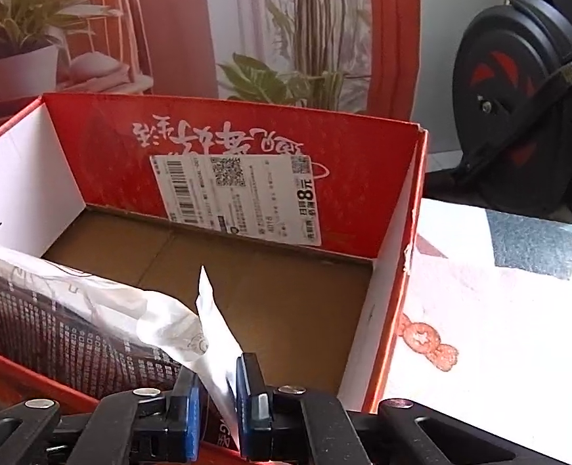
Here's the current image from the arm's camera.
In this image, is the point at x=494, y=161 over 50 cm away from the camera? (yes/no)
Yes.
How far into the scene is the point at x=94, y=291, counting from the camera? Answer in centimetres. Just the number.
14.5
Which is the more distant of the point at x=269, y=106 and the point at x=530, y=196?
point at x=530, y=196
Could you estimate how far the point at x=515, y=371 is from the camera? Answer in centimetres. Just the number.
30.6
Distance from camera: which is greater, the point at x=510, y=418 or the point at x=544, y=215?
point at x=544, y=215
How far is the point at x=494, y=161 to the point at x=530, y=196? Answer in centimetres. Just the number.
13.4
